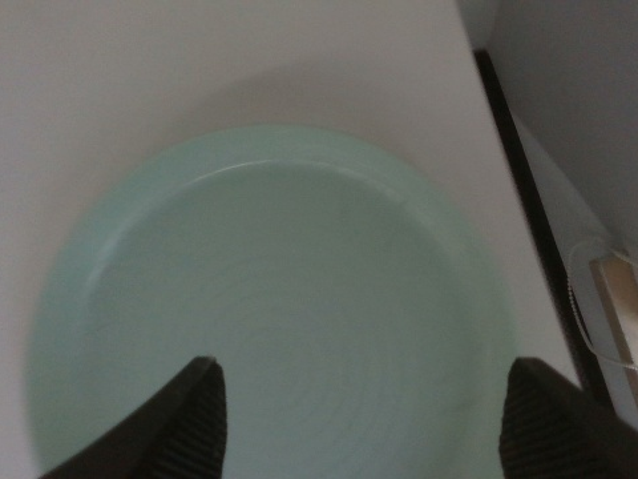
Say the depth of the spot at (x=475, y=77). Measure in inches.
The spot at (x=475, y=77) lies at roughly 9.2 in from the camera.
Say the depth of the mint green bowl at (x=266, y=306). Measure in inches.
The mint green bowl at (x=266, y=306) lies at roughly 9.3 in from the camera.
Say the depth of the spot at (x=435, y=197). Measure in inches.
The spot at (x=435, y=197) lies at roughly 9.0 in from the camera.
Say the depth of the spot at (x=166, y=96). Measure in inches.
The spot at (x=166, y=96) lies at roughly 9.9 in from the camera.
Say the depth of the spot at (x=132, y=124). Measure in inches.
The spot at (x=132, y=124) lies at roughly 9.9 in from the camera.
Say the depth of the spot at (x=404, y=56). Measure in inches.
The spot at (x=404, y=56) lies at roughly 9.4 in from the camera.
